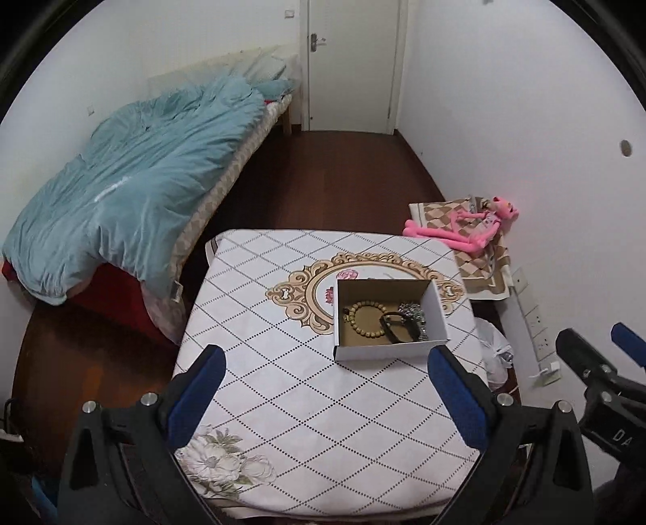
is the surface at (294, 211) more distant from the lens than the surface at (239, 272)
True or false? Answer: true
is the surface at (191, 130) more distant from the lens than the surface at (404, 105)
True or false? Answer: false
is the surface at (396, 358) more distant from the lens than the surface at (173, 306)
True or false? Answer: false
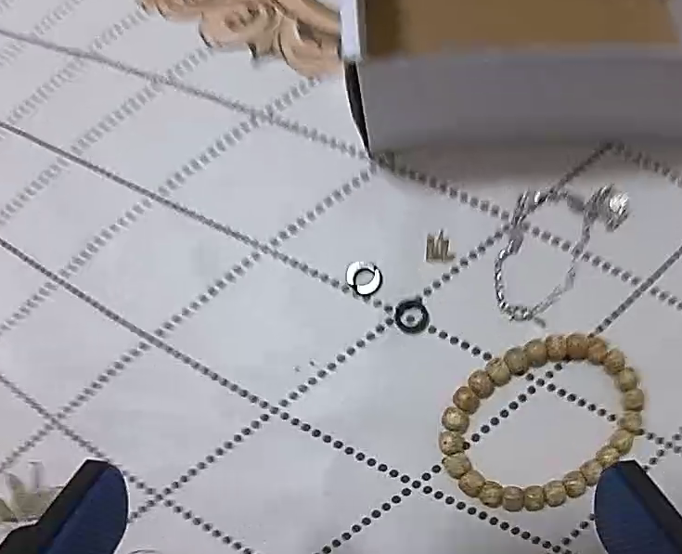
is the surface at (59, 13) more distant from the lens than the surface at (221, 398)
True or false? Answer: true
